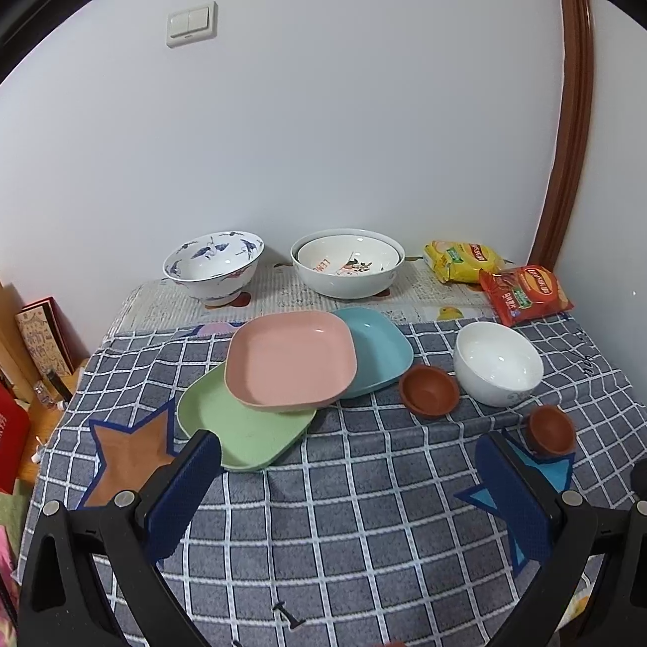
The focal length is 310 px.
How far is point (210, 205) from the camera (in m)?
0.498
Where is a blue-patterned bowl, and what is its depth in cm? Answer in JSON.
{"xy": [214, 266], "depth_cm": 53.8}
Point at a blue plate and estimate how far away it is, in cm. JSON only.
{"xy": [385, 353], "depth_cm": 41.3}
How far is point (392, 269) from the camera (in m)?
0.461
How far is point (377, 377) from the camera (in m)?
0.387
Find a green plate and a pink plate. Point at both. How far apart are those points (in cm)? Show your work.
Green plate: at (253, 436), depth ≈ 31.3 cm
Pink plate: at (285, 360), depth ≈ 36.0 cm
Gap in the image plane ≈ 8.7 cm
Depth gap = 36.0 - 31.3 = 4.7 cm
Total distance = sqrt(gap in the image plane^2 + depth gap^2) = sqrt(8.7^2 + 4.7^2) = 9.9 cm
